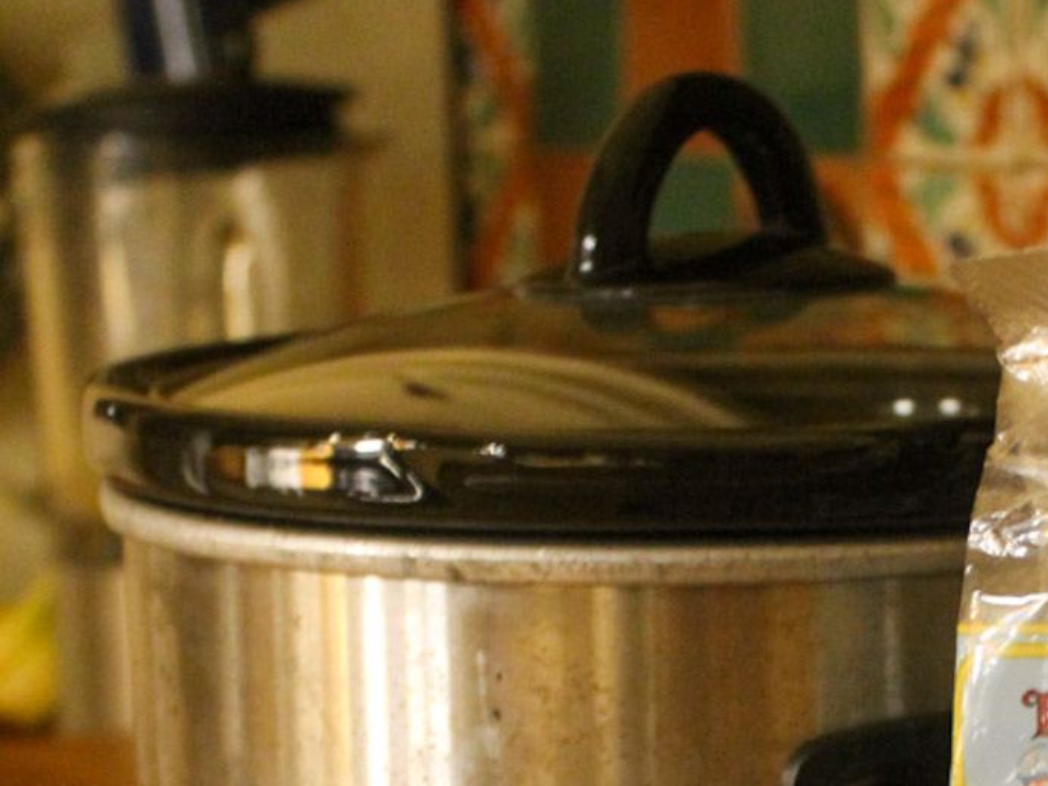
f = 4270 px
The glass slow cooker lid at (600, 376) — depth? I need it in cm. 76.7
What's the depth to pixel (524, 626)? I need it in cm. 75.8
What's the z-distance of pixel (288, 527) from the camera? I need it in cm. 77.7
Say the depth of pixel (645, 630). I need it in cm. 75.4
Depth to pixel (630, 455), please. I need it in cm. 74.3
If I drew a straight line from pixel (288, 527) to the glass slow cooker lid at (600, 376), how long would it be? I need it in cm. 6.4
